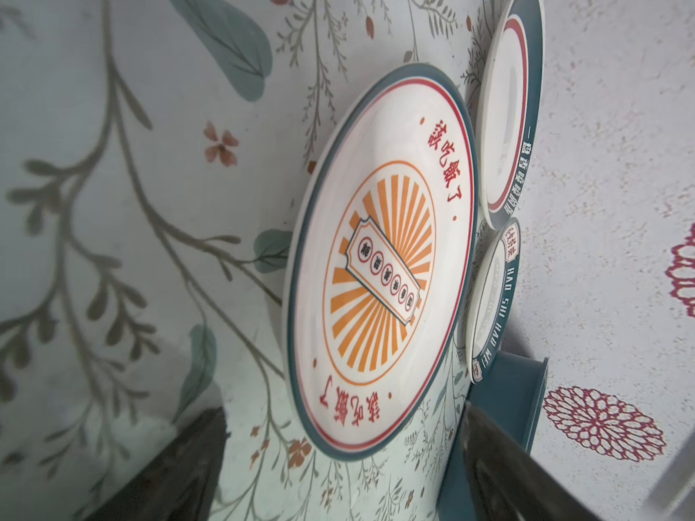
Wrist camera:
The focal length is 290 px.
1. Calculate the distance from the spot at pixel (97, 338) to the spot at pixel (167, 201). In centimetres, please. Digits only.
3.5
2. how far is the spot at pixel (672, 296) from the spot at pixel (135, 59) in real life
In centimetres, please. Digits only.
58.0
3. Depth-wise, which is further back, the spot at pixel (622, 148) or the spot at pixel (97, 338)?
spot at pixel (622, 148)
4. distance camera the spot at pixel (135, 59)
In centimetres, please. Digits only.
6.4
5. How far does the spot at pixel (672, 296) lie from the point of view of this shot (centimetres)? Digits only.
38.9
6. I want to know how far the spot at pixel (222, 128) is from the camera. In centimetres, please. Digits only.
8.1
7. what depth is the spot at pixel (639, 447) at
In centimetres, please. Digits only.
53.2
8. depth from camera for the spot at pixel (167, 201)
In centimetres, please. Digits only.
7.4
